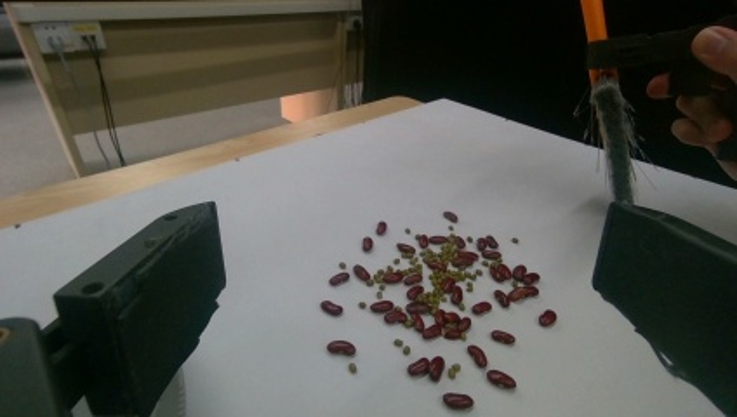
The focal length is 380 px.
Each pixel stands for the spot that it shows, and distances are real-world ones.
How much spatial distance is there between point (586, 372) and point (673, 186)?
0.335 m

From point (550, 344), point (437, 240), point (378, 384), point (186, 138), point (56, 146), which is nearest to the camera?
point (378, 384)

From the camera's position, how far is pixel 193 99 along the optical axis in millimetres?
1472

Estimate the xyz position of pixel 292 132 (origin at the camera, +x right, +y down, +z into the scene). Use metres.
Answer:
(-0.110, -0.110, 0.550)

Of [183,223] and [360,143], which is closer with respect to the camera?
[183,223]

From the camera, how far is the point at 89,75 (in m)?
1.232

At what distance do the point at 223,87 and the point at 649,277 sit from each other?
65.35 inches

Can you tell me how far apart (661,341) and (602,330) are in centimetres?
21.0

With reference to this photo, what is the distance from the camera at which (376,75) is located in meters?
1.490

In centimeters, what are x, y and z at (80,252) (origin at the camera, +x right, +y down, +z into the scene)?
(-22.3, 3.4, 29.1)

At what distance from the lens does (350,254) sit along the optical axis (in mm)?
307

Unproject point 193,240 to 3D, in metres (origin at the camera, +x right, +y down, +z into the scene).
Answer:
(-0.035, 0.006, 0.076)

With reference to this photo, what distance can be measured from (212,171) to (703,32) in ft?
1.450

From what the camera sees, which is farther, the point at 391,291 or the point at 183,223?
the point at 391,291

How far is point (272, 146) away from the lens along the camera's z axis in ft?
1.662

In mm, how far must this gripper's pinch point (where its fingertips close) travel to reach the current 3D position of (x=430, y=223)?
242

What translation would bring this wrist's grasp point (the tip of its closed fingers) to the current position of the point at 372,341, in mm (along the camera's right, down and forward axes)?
(-7, 82, 126)

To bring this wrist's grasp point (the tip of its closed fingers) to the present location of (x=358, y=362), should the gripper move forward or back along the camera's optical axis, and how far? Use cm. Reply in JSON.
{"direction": "forward", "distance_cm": 11.3}

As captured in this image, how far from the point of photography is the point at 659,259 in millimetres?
76

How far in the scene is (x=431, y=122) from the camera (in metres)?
0.579

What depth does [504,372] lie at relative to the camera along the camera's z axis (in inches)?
8.81

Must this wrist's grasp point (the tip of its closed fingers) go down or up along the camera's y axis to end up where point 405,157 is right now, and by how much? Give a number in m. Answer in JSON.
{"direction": "up", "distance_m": 0.065}

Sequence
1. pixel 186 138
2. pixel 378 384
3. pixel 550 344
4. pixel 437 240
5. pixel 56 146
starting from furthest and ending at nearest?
pixel 56 146 → pixel 186 138 → pixel 437 240 → pixel 550 344 → pixel 378 384

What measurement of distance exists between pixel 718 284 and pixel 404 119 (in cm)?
54.0

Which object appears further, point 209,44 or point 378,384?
point 209,44

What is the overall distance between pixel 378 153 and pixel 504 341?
288 mm

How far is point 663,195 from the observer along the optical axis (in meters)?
0.421
